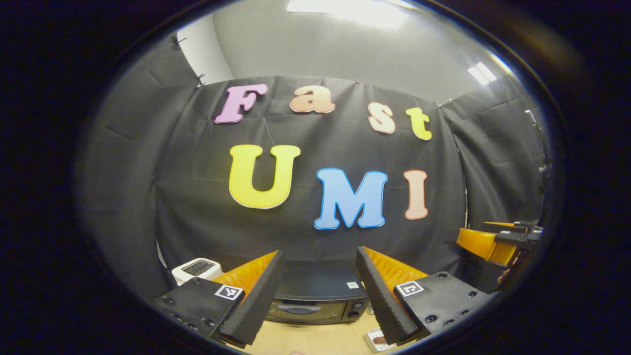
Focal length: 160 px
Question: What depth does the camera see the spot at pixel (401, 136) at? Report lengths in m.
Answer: 0.781

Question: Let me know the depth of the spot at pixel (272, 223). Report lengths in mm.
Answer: 680

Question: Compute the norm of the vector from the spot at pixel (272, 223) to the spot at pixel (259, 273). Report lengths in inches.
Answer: 24.3

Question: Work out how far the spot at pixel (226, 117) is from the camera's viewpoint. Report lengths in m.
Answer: 0.722

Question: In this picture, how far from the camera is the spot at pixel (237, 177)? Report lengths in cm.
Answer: 68.7

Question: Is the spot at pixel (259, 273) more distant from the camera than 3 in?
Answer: Yes.

